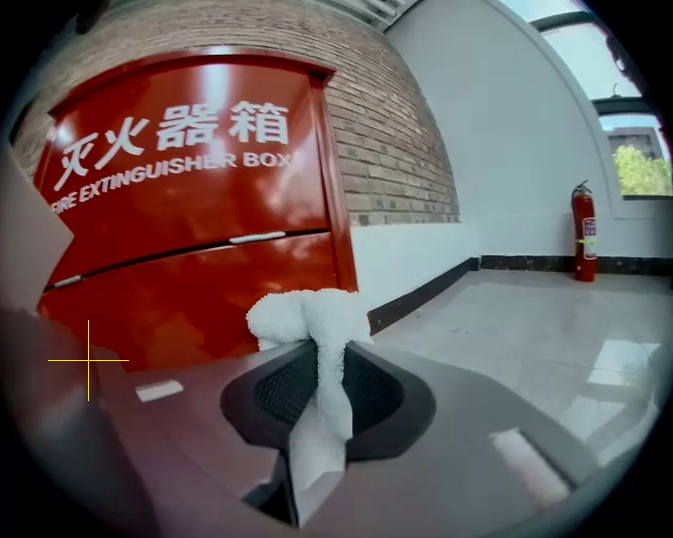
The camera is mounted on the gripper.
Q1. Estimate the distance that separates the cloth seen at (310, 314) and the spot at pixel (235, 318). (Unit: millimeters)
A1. Straight line: 53 millimetres.

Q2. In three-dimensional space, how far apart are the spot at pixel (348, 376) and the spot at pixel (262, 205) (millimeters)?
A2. That's roughly 130 millimetres.

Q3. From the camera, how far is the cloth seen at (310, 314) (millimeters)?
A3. Approximately 100 millimetres.

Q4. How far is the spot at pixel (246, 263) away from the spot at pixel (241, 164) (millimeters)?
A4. 72 millimetres

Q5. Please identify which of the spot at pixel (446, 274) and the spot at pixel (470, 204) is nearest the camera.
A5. The nearer one is the spot at pixel (446, 274).

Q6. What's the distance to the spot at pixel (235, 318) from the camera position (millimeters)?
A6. The depth is 96 millimetres.

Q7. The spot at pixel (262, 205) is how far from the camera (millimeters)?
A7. Roughly 105 millimetres.

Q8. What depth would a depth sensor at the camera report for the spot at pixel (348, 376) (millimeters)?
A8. Depth: 89 millimetres.

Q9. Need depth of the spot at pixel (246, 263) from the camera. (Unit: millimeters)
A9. The camera is 101 millimetres from the spot at pixel (246, 263).

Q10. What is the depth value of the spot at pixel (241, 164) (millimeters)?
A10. About 94 millimetres from the camera.

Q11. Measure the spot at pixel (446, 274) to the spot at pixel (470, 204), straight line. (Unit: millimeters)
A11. Straight line: 640 millimetres.

